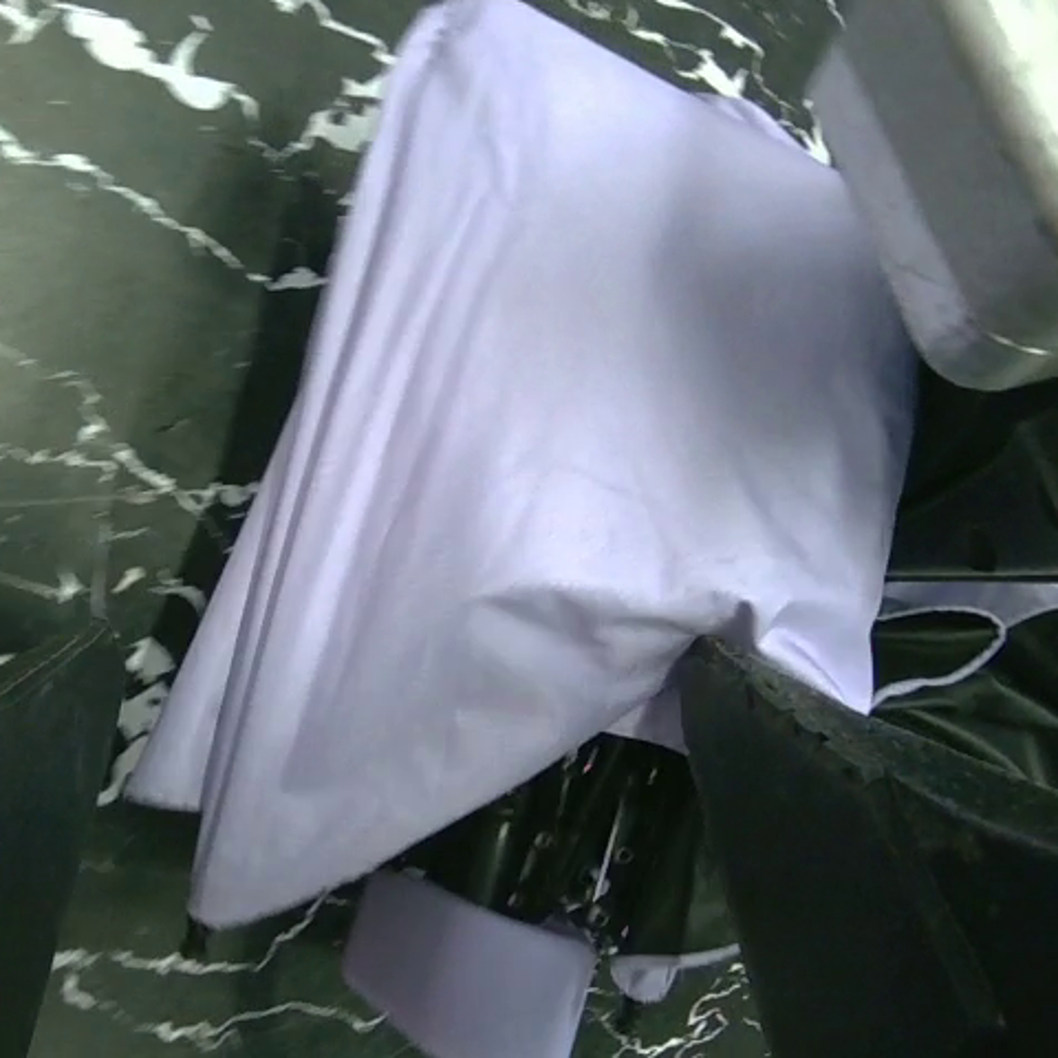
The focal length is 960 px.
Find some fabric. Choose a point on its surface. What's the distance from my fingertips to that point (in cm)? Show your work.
Where the fingertips would meet: pixel (393, 652), depth ≈ 14.9 cm
Fabric: pixel (591, 461), depth ≈ 13.4 cm
Ahead = object depth − fingertip depth = 13.4 − 14.9 = -1.5 cm
Right of the fingertips ≈ 2.8 cm
Down from the fingertips ≈ -2.8 cm
Distance = √(ahead² + right² + down²) = √((-1.5)² + 2.8² + (-2.8)²) = 4.2 cm
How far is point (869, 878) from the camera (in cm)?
8.9
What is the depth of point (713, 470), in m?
0.14
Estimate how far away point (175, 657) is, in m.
0.18
